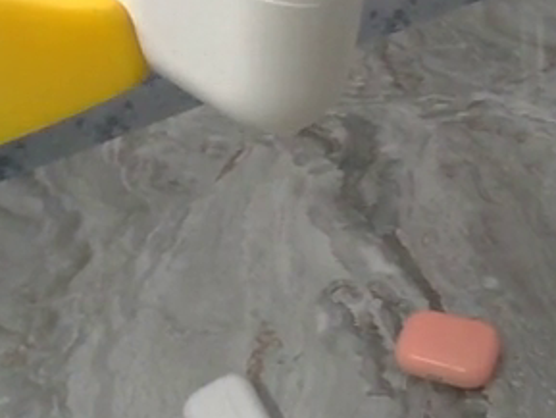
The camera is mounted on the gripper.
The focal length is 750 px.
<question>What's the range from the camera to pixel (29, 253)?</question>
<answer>630 millimetres</answer>
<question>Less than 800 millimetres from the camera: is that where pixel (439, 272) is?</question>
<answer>yes</answer>
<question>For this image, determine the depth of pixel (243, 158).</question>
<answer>670 millimetres</answer>
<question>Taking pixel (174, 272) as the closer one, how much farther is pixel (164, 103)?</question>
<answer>239 millimetres</answer>
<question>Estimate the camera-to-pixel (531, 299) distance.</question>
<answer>480 millimetres</answer>
